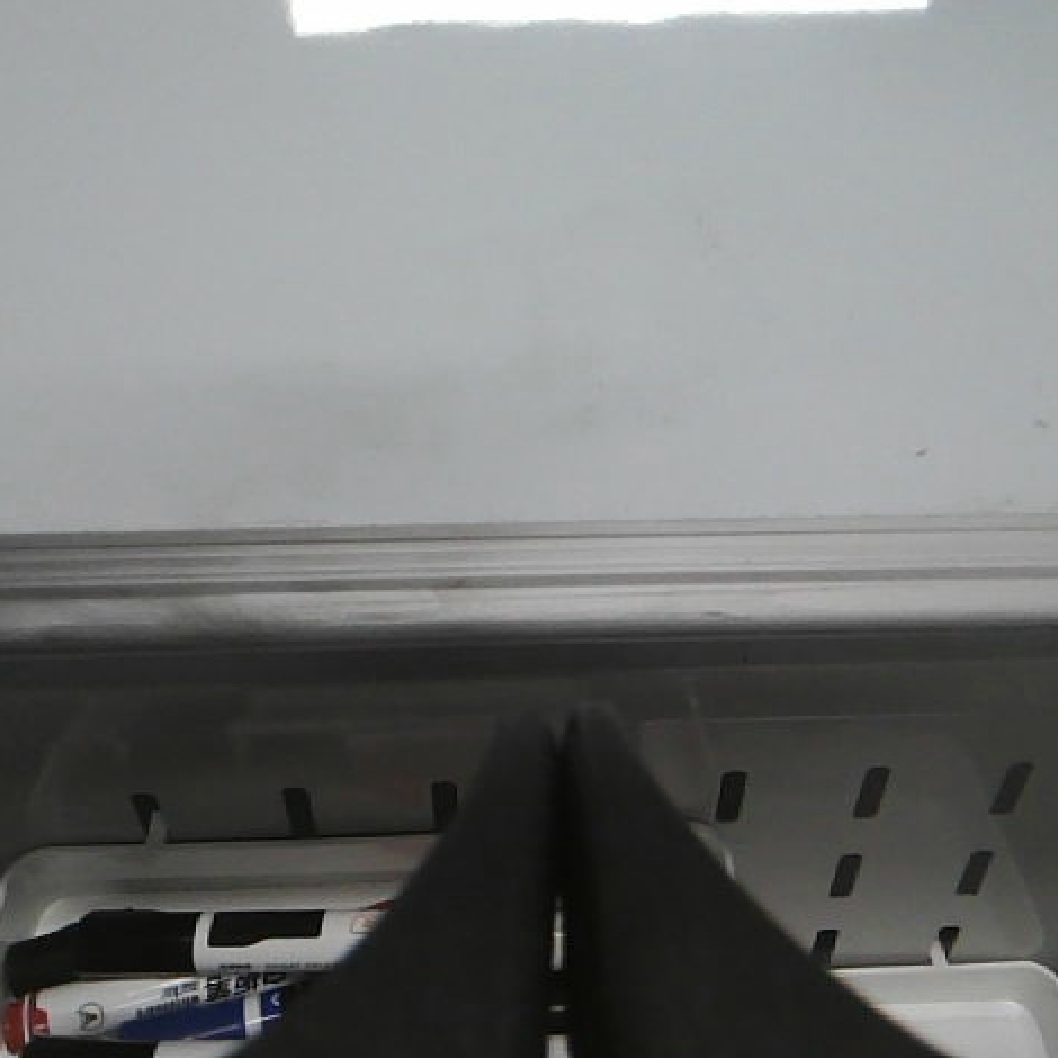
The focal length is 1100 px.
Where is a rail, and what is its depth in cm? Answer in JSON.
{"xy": [559, 568], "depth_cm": 19.7}
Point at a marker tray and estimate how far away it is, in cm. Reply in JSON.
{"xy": [39, 901], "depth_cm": 30.6}
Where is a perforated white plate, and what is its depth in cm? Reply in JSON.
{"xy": [919, 822], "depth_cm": 31.7}
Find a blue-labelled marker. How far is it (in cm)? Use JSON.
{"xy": [178, 1020], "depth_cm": 28.0}
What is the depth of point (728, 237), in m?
0.21
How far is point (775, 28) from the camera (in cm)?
20.6
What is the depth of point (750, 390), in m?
0.20
